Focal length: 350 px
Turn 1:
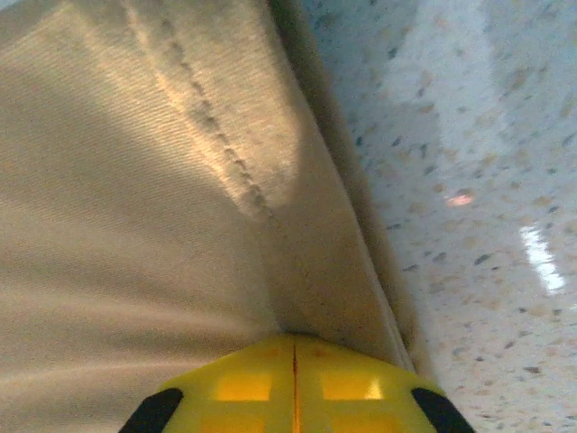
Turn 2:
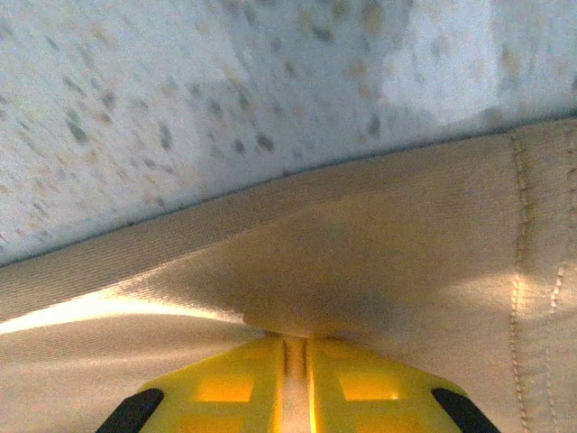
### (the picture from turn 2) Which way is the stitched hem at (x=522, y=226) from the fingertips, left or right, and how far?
right by 4.3 centimeters

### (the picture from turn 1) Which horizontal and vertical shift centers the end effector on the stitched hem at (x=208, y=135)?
left by 1.7 centimeters and up by 5.7 centimeters

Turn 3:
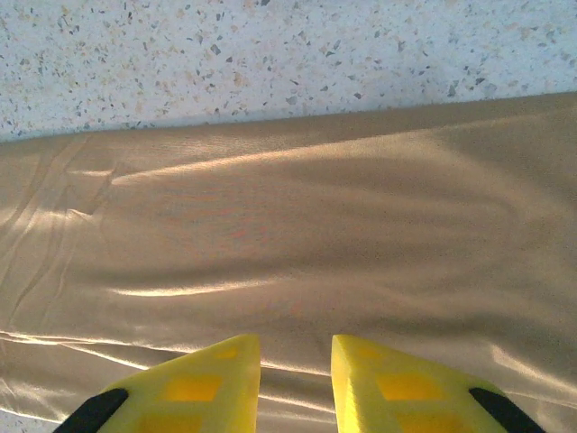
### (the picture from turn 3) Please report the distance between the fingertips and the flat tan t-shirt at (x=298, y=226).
7.8 centimeters

